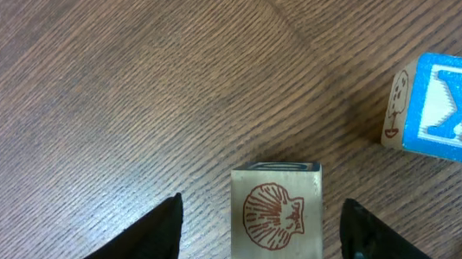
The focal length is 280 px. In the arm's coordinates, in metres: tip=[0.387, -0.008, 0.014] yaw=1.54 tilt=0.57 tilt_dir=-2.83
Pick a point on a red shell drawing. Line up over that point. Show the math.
Red shell drawing: at (274, 214)
Spot straight below the gripper: (260, 211)
Error right in the picture ≈ 0.006 m
Error up in the picture ≈ 0.000 m
Picture right, in the arm's axes = (cos(yaw), sin(yaw)) = (cos(1.54), sin(1.54)) = (0.031, 1.000)
Picture up, in the arm's axes = (-sin(yaw), cos(yaw)) = (-1.000, 0.031)
Move = error right × picture right + error up × picture up = 0.006 × (0.031, 1.000) + 0.000 × (-1.000, 0.031) = (0.000, 0.006) m
New position = tip + move = (0.387, -0.008) + (0.000, 0.006) = (0.387, -0.002) m
Distance to move = √(0.000² + 0.006²) = 0.006 m
Already lined up (within 0.02 m)? 0.006 < 0.02, so yes
